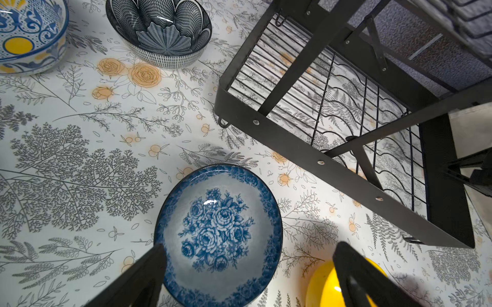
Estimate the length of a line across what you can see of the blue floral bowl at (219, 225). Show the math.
True span: about 11.7 cm
Edge pixels: (154, 235), (282, 235)
Apparent span = 282 - 154 = 128 px
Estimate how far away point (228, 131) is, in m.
0.26
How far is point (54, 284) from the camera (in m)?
0.15
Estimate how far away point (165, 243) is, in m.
0.15
